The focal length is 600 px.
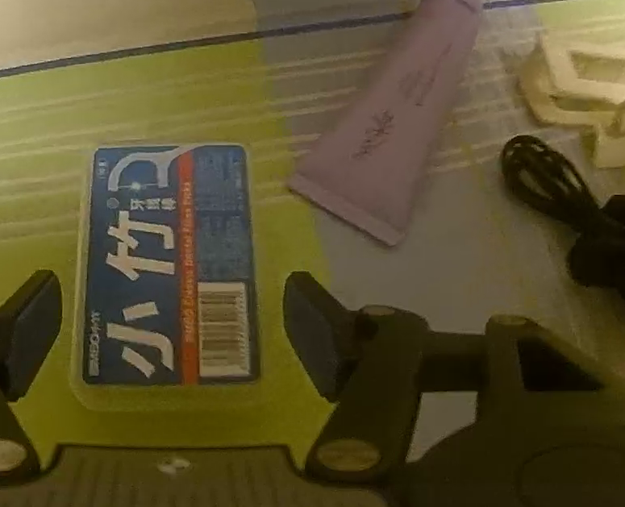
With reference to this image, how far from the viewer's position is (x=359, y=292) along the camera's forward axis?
8.22 inches

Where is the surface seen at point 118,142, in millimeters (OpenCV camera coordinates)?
(-72, -41, 212)

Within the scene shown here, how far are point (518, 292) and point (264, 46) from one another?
14.2cm

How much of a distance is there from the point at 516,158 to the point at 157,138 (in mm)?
140

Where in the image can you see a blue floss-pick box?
(168, 271)

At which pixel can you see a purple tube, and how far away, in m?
(397, 102), 0.218 m

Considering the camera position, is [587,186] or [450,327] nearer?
[450,327]

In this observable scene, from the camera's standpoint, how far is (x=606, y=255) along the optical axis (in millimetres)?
201

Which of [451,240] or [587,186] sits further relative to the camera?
[587,186]

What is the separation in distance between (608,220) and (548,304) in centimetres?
3.9

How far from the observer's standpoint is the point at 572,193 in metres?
0.221

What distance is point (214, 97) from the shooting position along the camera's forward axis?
22.6 centimetres

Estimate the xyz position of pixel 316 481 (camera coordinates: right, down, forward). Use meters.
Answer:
(0.002, 0.026, 0.066)

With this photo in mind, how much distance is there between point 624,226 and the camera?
0.686 ft

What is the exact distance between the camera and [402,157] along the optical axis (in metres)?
0.218

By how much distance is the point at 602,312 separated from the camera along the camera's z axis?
0.727 feet

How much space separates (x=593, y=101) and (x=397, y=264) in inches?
4.36

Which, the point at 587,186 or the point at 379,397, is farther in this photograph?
the point at 587,186

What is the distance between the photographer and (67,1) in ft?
0.750
